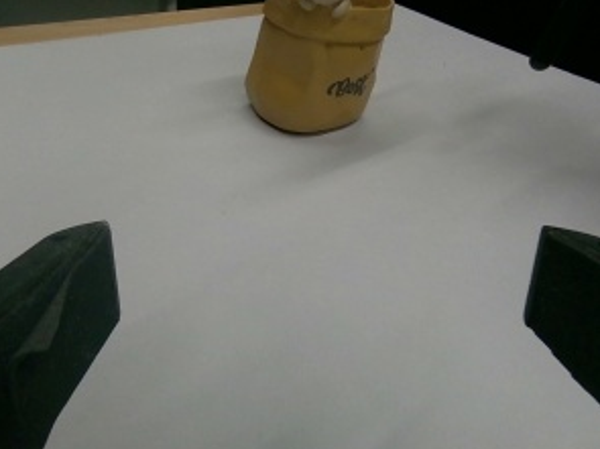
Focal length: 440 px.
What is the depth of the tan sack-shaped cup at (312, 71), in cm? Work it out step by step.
True span ≈ 7.2 cm
Opposite edges: (298, 131), (329, 7)
Span in the image = sqrt((329 - 298)^2 + (131 - 7)^2) = 128 px
Depth = focal length * true span / span in the image = 440 * 7.2 / 128 = 24.8 cm
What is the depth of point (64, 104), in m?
0.273
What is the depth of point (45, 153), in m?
0.232
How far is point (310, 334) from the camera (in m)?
0.168
